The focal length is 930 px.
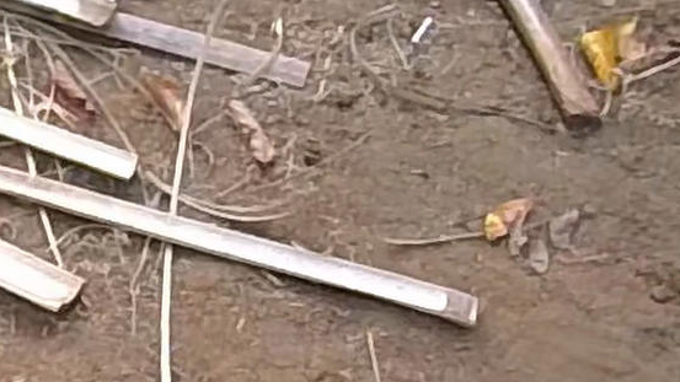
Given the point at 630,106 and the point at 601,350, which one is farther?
the point at 630,106

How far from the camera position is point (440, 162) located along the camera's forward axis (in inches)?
36.90

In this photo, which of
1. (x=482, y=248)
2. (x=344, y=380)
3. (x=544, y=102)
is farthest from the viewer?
(x=544, y=102)

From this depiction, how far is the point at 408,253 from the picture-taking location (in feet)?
2.897

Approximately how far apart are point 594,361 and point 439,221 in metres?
0.187

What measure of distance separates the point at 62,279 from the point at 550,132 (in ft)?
1.659

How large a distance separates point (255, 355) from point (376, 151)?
25.2cm

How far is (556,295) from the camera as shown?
88.3 cm

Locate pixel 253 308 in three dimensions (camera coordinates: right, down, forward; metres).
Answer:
(-0.078, 0.106, 0.828)

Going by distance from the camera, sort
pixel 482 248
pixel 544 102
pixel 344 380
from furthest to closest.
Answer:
1. pixel 544 102
2. pixel 482 248
3. pixel 344 380

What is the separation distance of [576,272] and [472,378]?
6.05 inches

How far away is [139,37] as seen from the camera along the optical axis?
3.188ft

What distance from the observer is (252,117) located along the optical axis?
939mm

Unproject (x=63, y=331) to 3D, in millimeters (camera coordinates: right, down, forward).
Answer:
(-246, 124, 798)

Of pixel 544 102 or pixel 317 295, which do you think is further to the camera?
pixel 544 102

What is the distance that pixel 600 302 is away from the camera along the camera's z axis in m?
0.880

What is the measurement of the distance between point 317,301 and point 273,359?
0.075m

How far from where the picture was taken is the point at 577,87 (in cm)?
97.4

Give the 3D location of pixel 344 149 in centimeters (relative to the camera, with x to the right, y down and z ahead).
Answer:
(0.3, -4.1, 93.4)

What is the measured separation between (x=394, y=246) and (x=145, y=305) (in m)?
0.239

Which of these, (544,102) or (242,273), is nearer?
(242,273)

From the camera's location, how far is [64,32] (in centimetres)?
96.7

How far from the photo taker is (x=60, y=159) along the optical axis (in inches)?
35.00
